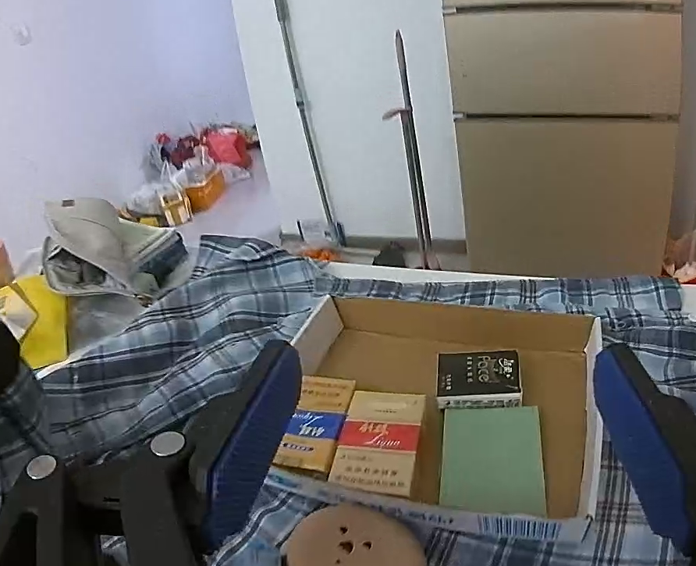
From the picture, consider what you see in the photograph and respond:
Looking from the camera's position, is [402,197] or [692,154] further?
[402,197]

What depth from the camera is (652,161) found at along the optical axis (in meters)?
0.88

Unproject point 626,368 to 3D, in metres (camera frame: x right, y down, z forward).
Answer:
(0.060, 0.021, 0.092)

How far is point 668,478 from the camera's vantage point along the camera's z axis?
0.07 m

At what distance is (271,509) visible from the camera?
12.57 inches

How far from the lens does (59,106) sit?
2.22 meters

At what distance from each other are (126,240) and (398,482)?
49.7 cm

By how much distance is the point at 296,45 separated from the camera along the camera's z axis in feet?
5.24

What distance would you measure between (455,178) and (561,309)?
1323 millimetres

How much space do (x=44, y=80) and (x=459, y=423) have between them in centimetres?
275.1

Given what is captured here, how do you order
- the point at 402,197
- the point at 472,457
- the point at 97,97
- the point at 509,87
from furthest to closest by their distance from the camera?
the point at 97,97 → the point at 402,197 → the point at 509,87 → the point at 472,457

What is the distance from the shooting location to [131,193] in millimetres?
2819

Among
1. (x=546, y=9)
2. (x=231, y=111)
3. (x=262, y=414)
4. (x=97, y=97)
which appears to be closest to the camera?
(x=262, y=414)

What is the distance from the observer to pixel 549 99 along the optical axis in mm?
910

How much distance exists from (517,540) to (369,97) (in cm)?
157.8

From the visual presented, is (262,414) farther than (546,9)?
No

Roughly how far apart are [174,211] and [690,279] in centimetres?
249.1

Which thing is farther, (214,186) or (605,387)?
(214,186)

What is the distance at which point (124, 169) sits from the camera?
274.0 cm

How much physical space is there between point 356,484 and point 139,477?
0.24 meters

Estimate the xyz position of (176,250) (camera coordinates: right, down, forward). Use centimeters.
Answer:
(-24.3, -4.0, 64.5)

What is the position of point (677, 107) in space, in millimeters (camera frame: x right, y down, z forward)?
(691, -363, 790)

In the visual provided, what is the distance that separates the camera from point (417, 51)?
4.735ft
